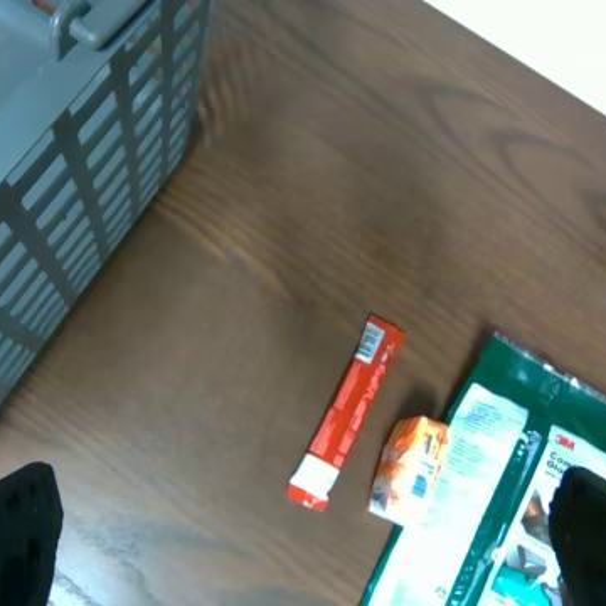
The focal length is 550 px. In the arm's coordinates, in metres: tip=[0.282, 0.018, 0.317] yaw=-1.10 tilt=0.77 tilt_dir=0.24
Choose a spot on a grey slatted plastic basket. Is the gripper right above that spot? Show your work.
Grey slatted plastic basket: pixel (5, 236)
Spot straight below the gripper: (212, 471)
Gap right in the picture ~ -0.098 m
Gap up in the picture ~ 0.092 m
Picture right, in the arm's axes = (cos(yaw), sin(yaw)) = (cos(-1.10), sin(-1.10)) = (0.454, -0.891)
Picture up, in the arm's axes = (-sin(yaw), cos(yaw)) = (0.891, 0.454)
Move = gap right * picture right + gap up * picture up = -0.098 * (0.454, -0.891) + 0.092 * (0.891, 0.454) = (0.037, 0.129) m
New position = tip + move = (0.282, 0.018) + (0.037, 0.129) = (0.319, 0.147) m
Length of the move = sqrt(0.037**2 + 0.129**2) = 0.134 m
Lined up (within 0.02 m)? 0.134 >= 0.02, so no
